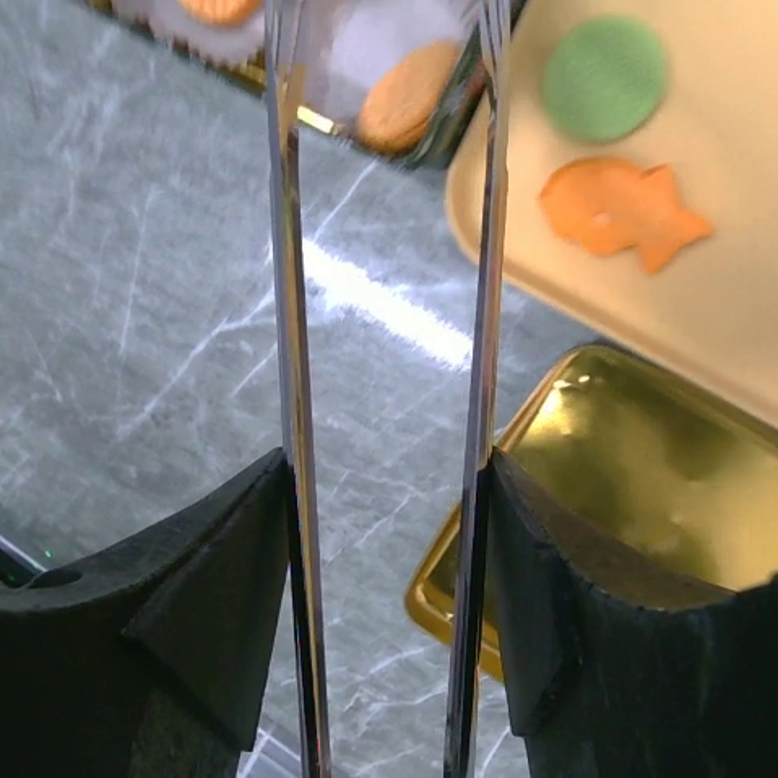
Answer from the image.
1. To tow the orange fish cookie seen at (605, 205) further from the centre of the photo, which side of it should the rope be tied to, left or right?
right
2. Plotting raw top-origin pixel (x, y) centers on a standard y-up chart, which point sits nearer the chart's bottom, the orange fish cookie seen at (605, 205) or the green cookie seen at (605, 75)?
the green cookie
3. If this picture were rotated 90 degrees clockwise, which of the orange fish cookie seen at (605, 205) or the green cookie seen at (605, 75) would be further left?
the orange fish cookie
